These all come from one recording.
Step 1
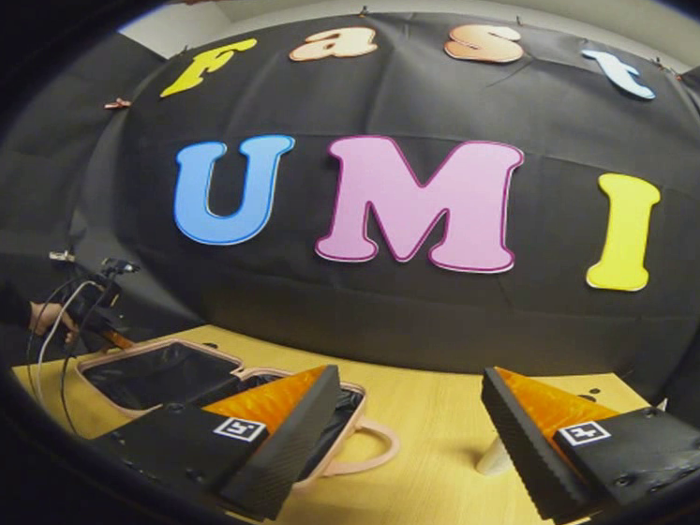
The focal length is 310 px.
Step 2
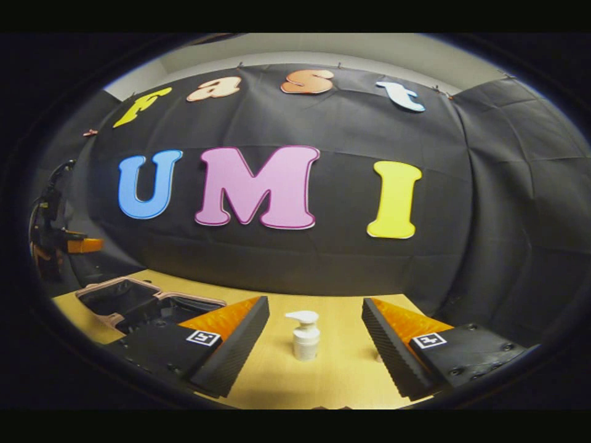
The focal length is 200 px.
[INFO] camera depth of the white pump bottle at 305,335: 27.7 cm
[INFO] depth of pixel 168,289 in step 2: 56.2 cm
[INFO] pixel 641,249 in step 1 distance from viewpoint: 37.6 cm
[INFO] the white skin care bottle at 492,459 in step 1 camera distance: 25.7 cm
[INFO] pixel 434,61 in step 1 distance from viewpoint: 50.3 cm
